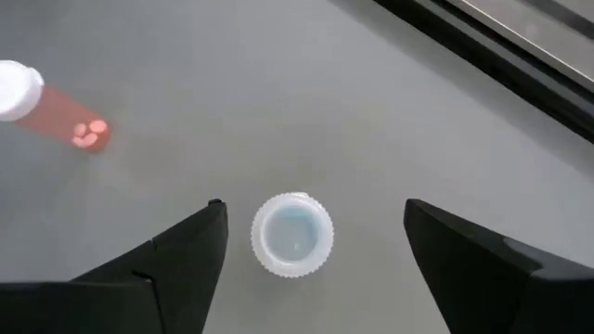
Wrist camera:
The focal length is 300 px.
Should an alarm that triggers when the small pink bottle @ (65,121) is right of the gripper in the camera view stay silent? Answer: Yes.
Which direction word would mislead someone about where the small pink bottle @ (65,121) is relative to the white bottle @ (291,235), right or left? Answer: Right.
